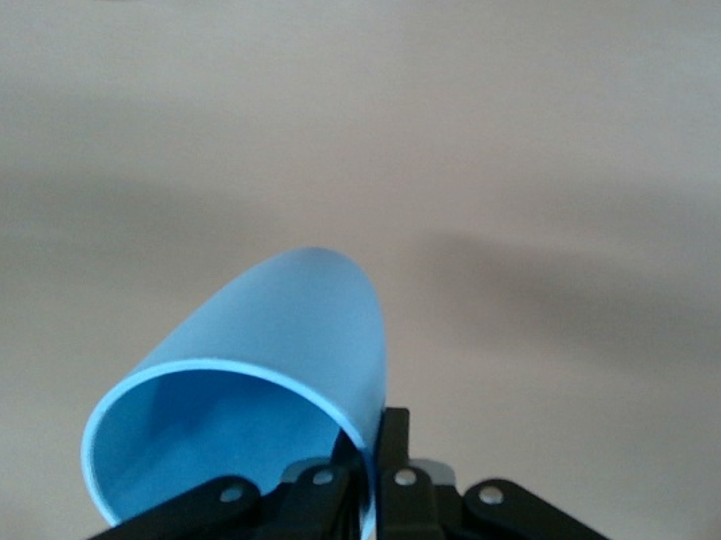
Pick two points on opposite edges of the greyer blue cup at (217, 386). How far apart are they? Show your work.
Real size ≈ 7.0 cm
Endpoints: (120, 381), (384, 395)
Size in the image = √((384 - 120)² + (395 - 381)²) = 264 px
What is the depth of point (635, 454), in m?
0.47
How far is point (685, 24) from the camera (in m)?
0.36
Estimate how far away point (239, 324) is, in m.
0.14
